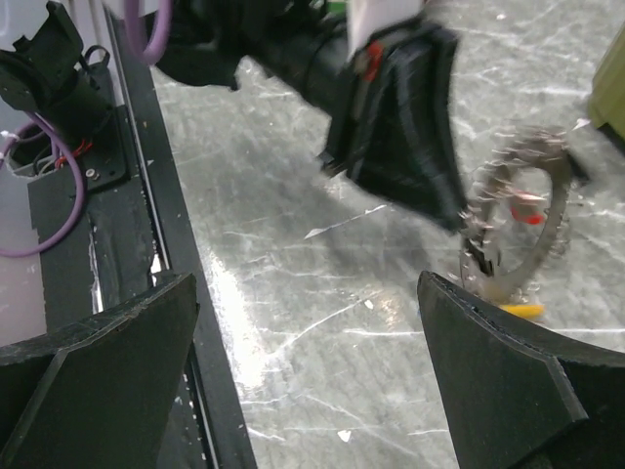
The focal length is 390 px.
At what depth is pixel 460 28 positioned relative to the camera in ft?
1.534

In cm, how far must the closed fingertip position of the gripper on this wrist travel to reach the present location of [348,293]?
20.4

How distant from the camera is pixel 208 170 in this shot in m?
0.422

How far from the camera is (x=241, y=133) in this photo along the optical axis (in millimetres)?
438

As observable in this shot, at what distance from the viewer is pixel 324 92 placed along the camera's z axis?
24.7cm

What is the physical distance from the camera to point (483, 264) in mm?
290

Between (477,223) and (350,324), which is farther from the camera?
(350,324)

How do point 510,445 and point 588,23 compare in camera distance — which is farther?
point 588,23

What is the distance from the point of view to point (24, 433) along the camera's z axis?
0.064 metres

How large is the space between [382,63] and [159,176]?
1.009 ft

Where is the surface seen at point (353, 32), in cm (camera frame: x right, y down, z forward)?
(1.8, -11.0, 21.0)

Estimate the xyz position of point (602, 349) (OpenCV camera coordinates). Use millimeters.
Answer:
(56, 23, 76)

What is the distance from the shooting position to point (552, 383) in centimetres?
6.3

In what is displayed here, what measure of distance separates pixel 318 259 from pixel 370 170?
132mm

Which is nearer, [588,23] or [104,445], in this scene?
[104,445]

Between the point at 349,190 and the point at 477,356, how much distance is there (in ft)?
1.006

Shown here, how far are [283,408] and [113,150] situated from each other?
1.107ft

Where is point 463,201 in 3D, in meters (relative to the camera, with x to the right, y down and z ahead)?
(0.097, -0.021, 0.260)

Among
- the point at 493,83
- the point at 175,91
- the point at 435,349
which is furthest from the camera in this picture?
the point at 175,91

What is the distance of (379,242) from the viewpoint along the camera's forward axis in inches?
14.35

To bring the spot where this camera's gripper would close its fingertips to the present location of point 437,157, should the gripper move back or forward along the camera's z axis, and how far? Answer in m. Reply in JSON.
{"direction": "forward", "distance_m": 0.096}

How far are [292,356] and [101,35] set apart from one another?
0.521m

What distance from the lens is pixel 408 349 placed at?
0.322 m

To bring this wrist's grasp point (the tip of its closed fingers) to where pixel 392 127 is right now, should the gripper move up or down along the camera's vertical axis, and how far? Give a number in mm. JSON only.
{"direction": "up", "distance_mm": 81}

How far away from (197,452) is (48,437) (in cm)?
27.8

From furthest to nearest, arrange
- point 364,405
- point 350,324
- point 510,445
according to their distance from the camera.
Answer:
1. point 350,324
2. point 364,405
3. point 510,445

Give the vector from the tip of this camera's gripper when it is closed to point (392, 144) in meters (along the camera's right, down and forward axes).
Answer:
(0.050, -0.073, 0.087)
